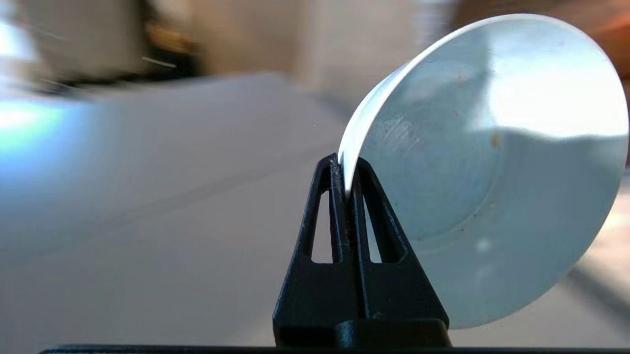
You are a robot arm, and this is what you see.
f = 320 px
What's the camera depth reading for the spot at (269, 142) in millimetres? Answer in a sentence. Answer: The depth of the spot at (269, 142) is 618 mm.
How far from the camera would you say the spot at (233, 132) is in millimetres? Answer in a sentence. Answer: The z-distance from the camera to the spot at (233, 132) is 623 mm.
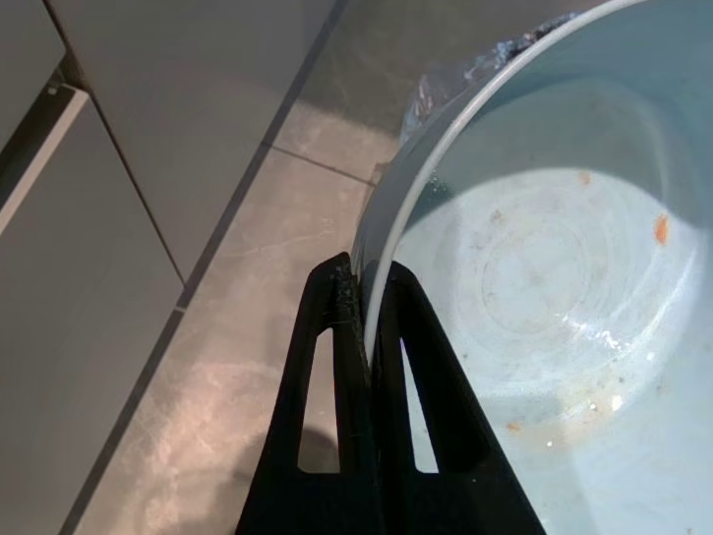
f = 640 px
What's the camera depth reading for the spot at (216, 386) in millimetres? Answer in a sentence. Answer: The depth of the spot at (216, 386) is 696 mm.
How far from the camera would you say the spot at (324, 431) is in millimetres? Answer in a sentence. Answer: The z-distance from the camera to the spot at (324, 431) is 685 mm.
